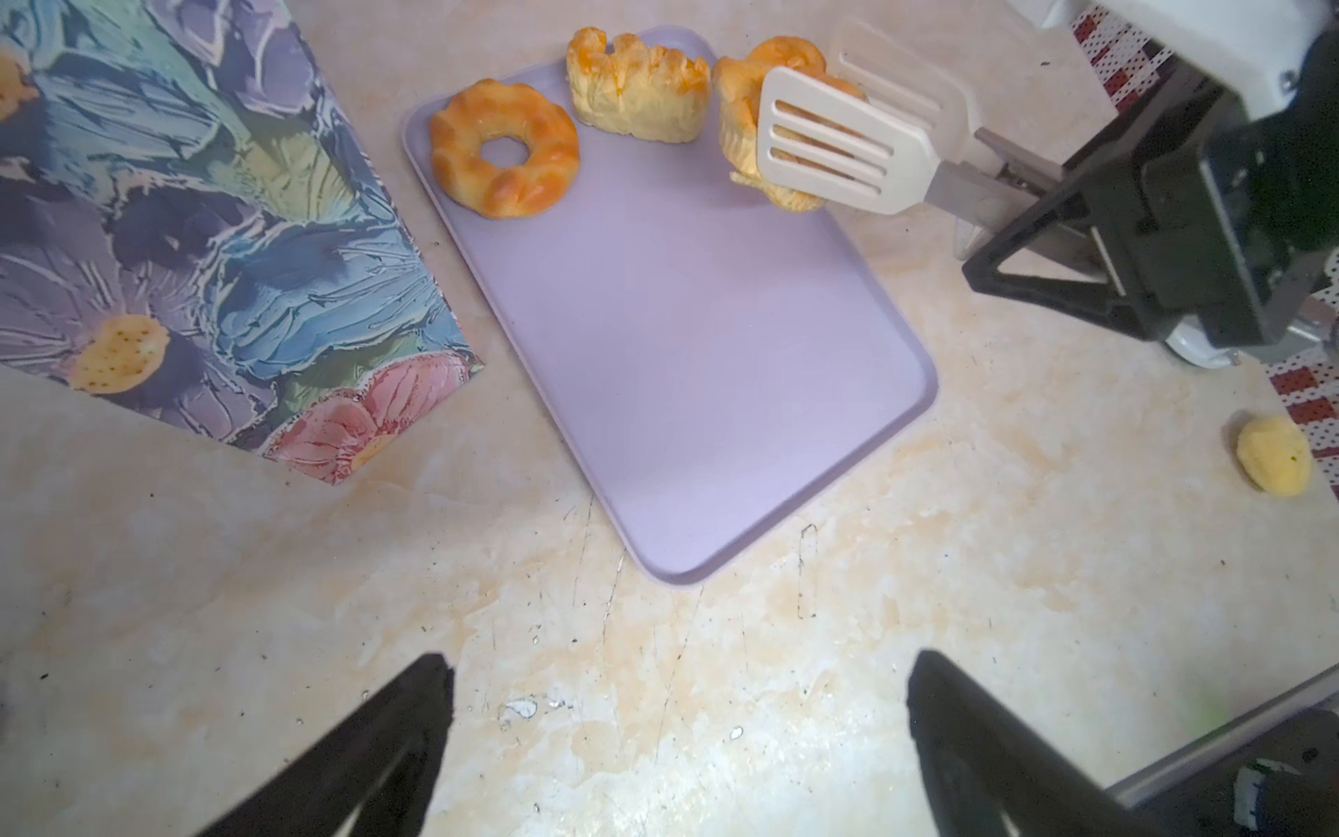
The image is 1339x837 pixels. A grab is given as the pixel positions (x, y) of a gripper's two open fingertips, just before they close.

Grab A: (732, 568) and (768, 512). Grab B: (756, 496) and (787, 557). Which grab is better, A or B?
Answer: B

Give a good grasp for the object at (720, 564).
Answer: [[763, 506], [785, 543]]

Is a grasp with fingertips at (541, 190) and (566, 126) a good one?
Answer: No

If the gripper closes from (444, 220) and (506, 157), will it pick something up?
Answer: Yes

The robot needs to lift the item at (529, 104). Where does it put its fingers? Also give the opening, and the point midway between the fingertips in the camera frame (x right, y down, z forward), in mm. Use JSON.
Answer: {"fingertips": [[514, 161], [593, 153]], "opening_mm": 60, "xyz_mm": [-96, -182, 358]}

